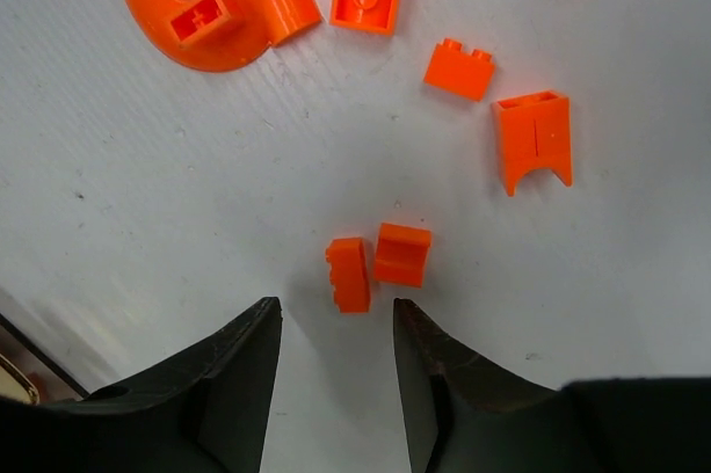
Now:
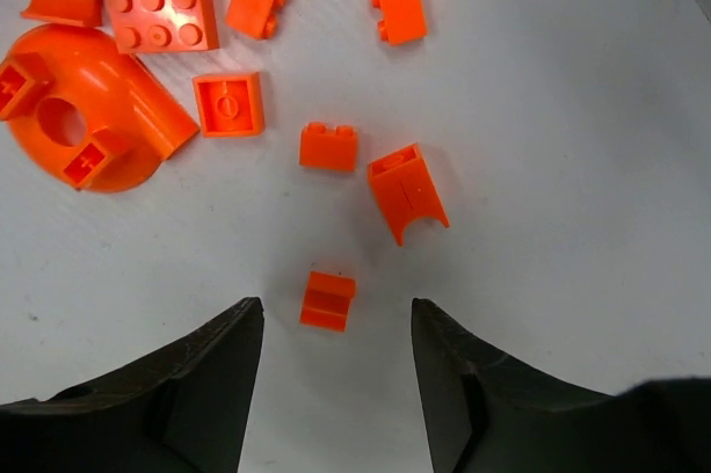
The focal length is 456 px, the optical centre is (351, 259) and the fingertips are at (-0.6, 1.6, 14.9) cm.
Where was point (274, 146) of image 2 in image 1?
[396, 58]
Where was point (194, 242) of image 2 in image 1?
[276, 150]
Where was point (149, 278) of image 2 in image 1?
[215, 179]
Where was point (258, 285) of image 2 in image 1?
[329, 218]
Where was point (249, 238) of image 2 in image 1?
[338, 159]
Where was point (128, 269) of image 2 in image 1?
[196, 163]
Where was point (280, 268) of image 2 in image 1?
[358, 203]
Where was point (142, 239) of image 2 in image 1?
[221, 132]
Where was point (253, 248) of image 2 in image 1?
[338, 173]
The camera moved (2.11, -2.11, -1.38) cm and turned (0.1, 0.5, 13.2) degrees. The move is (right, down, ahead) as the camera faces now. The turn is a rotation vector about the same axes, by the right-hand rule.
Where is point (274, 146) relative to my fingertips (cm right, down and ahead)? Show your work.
In image 1: (396, 58)
Lens distortion: small
With the camera's turn undone = (396, 58) rotated by (-0.1, -0.5, -13.2) degrees = (345, 55)
Disparity in y = 55 − 146 = -91 px
Pixels from centre = 55 − 259 = -204 px
Depth = (focal length × move down − pixels from centre × move ahead) ÷ disparity = (456 × (-2.11) − (-204) × (-1.38)) ÷ (-91) = (-962.16 − 281.52) ÷ (-91) = -1243.68 ÷ (-91) = 13.7 cm
Right of the camera = (x − centre x) × depth ÷ focal length = (274 − 351) × 13.7 ÷ 456 = -2.3 cm
Down from the camera = (y − centre y) × depth ÷ focal length = (146 − 259) × 13.7 ÷ 456 = -3.4 cm
From the fingertips = (right, down, depth) − fingertips = (-2.3, -3.4, 13.7) − (-0.6, 1.6, 14.9) = (-1.7, -5.0, -1.2) cm
Between the fingers? no
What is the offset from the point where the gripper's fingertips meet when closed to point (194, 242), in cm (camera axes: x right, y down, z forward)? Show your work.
In image 1: (276, 150)
Lens distortion: small
With the camera's turn undone = (276, 150) rotated by (-0.1, -0.5, -13.2) degrees = (249, 171)
Disparity in y = 171 − 242 = -71 px
Pixels from centre = 171 − 259 = -88 px
Depth = (focal length × move down − pixels from centre × move ahead) ÷ disparity = (456 × (-2.11) − (-88) × (-1.38)) ÷ (-71) = (-962.16 − 121.44) ÷ (-71) = -1083.6 ÷ (-71) = 15.3 cm
Right of the camera = (x − centre x) × depth ÷ focal length = (194 − 351) × 15.3 ÷ 456 = -5.3 cm
Down from the camera = (y − centre y) × depth ÷ focal length = (242 − 259) × 15.3 ÷ 456 = -0.6 cm
From the fingertips = (right, down, depth) − fingertips = (-5.3, -0.6, 15.3) − (-0.6, 1.6, 14.9) = (-4.7, -2.2, 0.4) cm
Between the fingers? no
